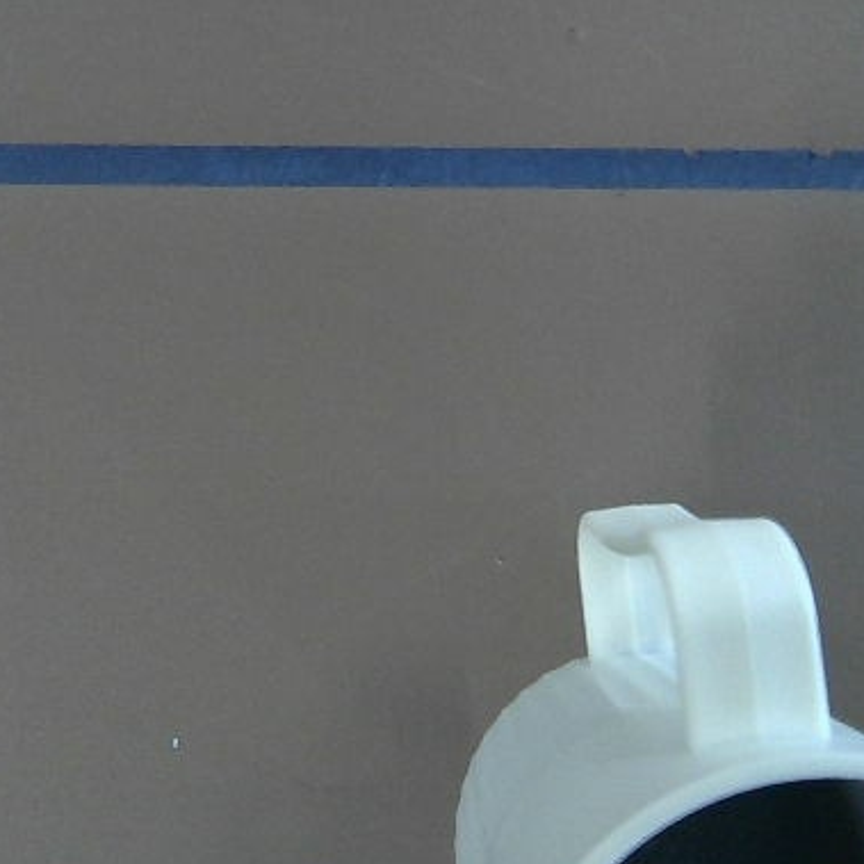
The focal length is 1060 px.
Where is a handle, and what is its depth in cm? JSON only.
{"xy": [712, 598], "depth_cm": 17.3}
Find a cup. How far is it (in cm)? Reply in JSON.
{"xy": [671, 803], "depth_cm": 16.6}
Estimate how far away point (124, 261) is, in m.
0.259
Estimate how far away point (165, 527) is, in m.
0.259
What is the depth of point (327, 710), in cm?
26.0
